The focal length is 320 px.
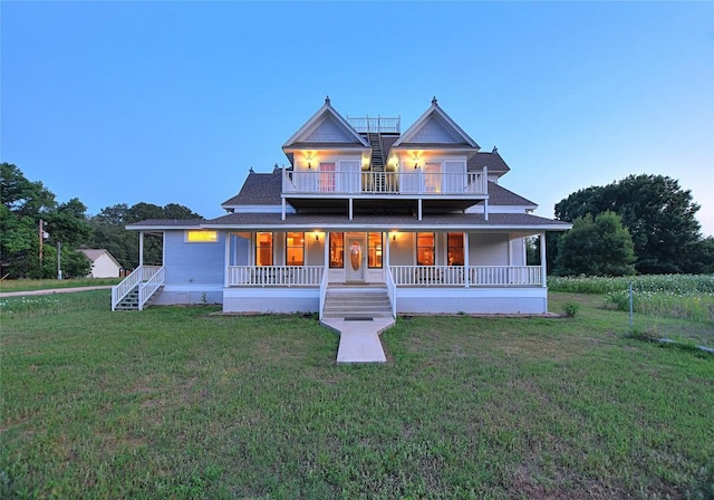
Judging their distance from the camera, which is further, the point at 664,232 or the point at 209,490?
the point at 664,232

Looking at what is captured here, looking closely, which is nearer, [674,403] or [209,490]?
[209,490]

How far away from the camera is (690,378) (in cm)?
515

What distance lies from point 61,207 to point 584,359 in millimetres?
53453

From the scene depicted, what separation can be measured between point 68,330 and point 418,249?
39.8ft

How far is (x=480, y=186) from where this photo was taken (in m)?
13.2

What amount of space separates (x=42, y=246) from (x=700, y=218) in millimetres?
74711

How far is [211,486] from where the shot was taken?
263cm

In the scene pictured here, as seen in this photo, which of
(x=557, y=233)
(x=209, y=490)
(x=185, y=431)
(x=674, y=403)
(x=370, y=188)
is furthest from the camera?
(x=557, y=233)

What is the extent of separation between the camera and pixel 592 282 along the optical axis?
20.7 m

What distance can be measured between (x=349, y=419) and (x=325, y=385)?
3.85ft

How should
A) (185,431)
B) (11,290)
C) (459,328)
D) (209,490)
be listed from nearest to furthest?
(209,490), (185,431), (459,328), (11,290)

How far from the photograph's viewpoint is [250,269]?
40.4 ft

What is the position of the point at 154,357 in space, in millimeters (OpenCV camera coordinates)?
(-4000, 2127, 6289)

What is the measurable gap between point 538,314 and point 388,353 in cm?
764

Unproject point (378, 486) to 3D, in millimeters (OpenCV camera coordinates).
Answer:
(182, 1970, 2658)

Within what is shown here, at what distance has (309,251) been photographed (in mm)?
13930

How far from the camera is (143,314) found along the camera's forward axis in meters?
11.5

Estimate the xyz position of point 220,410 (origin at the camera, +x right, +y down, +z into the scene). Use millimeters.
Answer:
(-1713, 2006, 3990)

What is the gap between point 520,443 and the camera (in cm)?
329

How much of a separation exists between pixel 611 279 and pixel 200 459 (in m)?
28.2

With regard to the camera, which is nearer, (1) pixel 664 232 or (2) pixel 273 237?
(2) pixel 273 237

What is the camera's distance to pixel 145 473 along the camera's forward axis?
9.14 feet
